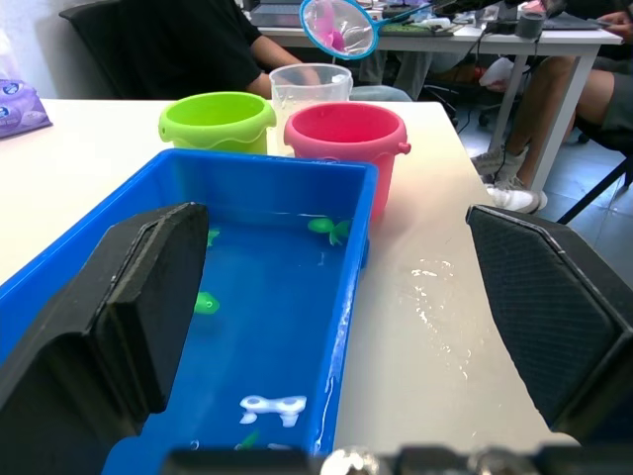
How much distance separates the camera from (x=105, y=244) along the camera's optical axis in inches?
2.65

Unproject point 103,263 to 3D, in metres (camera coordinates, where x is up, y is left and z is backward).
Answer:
(-0.005, 0.034, -0.063)

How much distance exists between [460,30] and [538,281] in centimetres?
127.4

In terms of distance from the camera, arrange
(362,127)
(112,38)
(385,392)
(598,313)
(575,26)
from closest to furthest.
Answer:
(598,313) < (385,392) < (362,127) < (112,38) < (575,26)

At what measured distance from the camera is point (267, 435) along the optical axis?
210 mm

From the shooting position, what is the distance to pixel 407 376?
25.0 centimetres

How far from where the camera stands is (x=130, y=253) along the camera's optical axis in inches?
2.55

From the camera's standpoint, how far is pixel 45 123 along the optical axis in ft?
2.075

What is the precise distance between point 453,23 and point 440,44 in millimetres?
141

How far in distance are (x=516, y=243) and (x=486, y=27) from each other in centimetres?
127.2

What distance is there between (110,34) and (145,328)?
3.288 feet

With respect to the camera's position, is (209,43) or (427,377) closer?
(427,377)

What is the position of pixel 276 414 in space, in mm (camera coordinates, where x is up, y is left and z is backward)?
(-102, 22, -220)

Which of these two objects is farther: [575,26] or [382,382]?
[575,26]

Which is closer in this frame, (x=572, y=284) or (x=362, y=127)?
(x=572, y=284)

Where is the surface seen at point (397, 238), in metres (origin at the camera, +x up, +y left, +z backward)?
(-0.004, -0.078, -0.370)

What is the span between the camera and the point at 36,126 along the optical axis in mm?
620

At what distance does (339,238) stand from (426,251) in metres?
0.082

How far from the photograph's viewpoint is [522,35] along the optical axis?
3.473 ft

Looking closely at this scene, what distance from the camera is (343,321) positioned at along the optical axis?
19.5cm

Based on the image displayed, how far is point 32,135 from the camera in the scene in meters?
0.610

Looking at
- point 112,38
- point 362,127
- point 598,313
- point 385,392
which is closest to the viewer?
point 598,313

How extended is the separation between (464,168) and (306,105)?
0.684 feet
